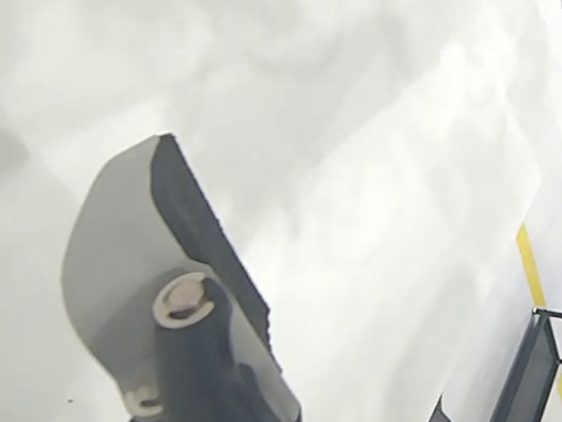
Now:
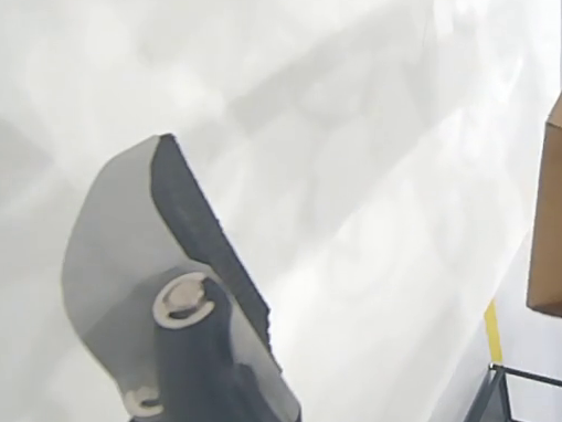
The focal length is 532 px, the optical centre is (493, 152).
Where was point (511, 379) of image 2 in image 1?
[555, 321]
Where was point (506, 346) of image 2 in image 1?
[548, 288]
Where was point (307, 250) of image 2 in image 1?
[269, 240]
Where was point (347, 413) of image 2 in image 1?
[346, 396]
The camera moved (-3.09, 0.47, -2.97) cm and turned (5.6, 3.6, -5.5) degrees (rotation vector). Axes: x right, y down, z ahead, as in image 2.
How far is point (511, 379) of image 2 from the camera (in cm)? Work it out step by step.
Match in image 1: (555, 321)
Lens distortion: small
Without the rotation = (555, 321) rotated by (-5.6, -3.6, 5.5) degrees = (503, 383)
Shift in x = 503 - 511 = -8 px, too small to triangulate
Depth ≈ 243.2 cm
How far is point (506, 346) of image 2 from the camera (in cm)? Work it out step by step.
Match in image 1: (548, 288)
Lens distortion: small
Without the rotation = (548, 288) rotated by (-5.6, -3.6, 5.5) degrees = (499, 348)
Shift in x = 499 - 506 = -7 px, too small to triangulate
Depth ≈ 240.4 cm
